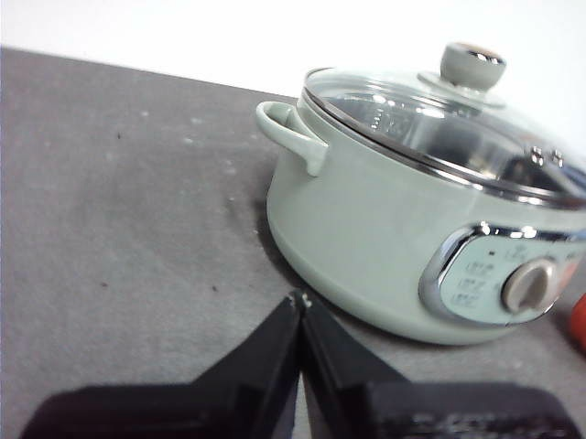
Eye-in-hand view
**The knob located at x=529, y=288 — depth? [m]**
0.254m.

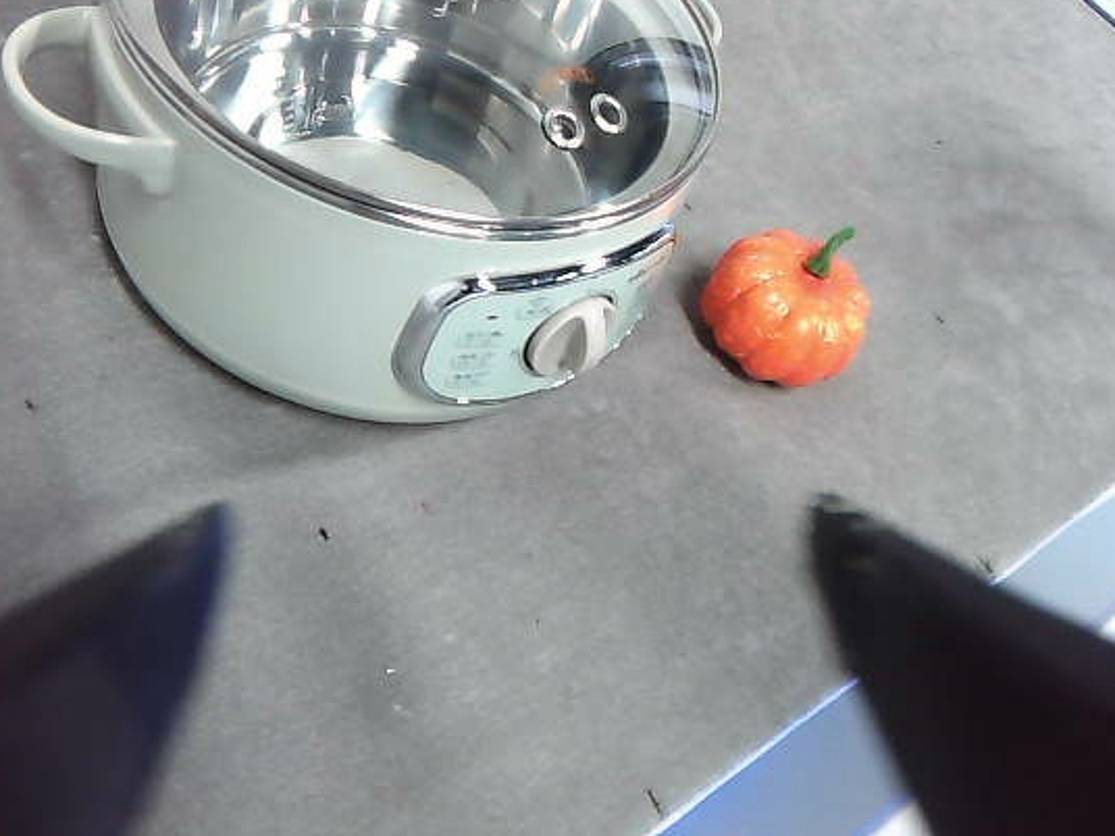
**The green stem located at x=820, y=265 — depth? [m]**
0.477m.

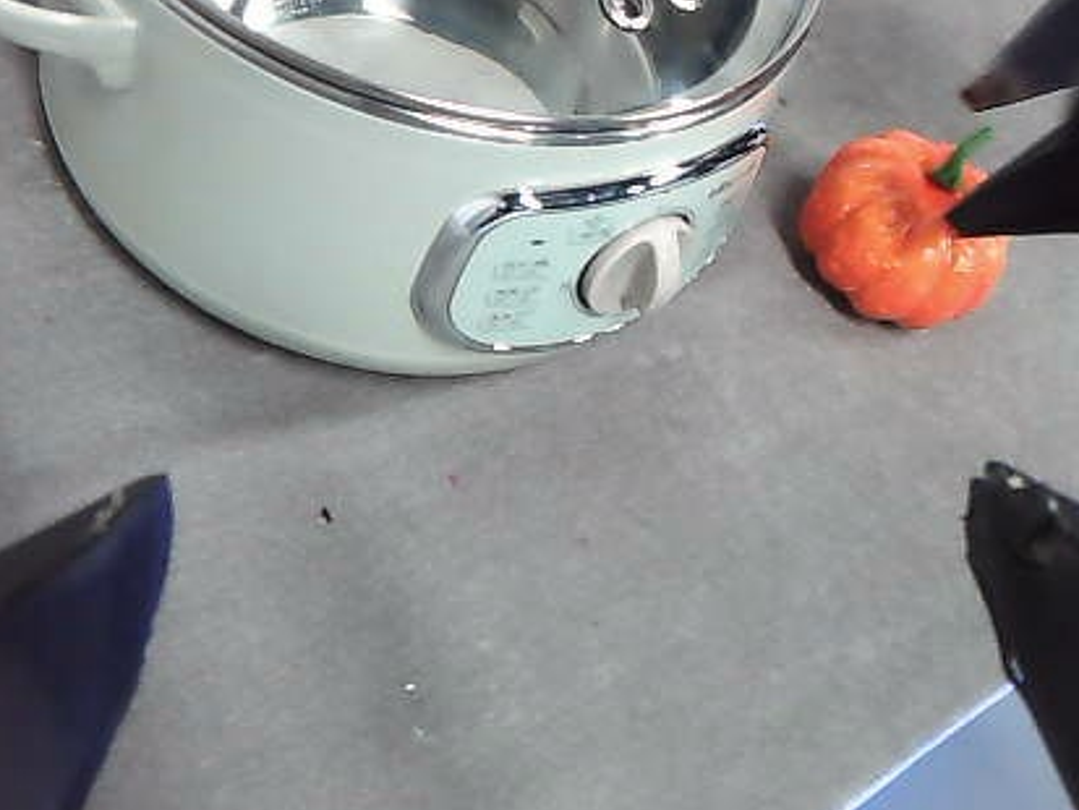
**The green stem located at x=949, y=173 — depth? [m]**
0.478m.

